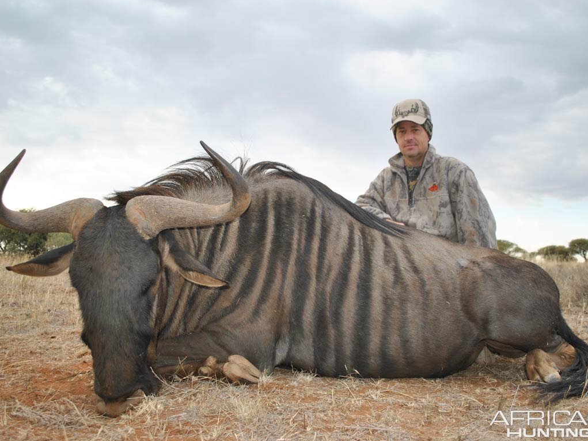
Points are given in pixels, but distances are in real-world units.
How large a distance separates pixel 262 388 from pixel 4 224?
198 cm

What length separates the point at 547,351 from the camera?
4094 millimetres

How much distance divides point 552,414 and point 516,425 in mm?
346

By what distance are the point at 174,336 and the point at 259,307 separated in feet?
2.03

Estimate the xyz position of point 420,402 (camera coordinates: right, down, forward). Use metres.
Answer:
(0.79, 1.13, 3.23)

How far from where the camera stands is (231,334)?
11.6ft

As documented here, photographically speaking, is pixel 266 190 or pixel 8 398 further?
pixel 266 190

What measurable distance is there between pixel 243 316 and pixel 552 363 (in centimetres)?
239

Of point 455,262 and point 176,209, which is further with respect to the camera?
point 455,262

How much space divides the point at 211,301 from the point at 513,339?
2.27 m

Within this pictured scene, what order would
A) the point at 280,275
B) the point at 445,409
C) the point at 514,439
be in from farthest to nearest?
1. the point at 280,275
2. the point at 445,409
3. the point at 514,439

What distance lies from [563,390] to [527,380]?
51cm

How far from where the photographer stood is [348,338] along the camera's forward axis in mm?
3801

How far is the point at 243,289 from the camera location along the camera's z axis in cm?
369

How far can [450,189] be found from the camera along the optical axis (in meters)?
5.81

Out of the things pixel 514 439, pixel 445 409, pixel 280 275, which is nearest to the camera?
pixel 514 439

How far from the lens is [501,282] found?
3.95 metres

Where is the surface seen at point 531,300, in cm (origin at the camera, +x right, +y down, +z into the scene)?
(181, 61, 394)

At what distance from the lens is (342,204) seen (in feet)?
14.0

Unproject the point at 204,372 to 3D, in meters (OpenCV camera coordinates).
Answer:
(-0.59, 1.01, 3.42)

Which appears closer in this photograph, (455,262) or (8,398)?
(8,398)

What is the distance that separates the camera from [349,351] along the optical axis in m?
3.79

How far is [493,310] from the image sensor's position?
3.88 meters
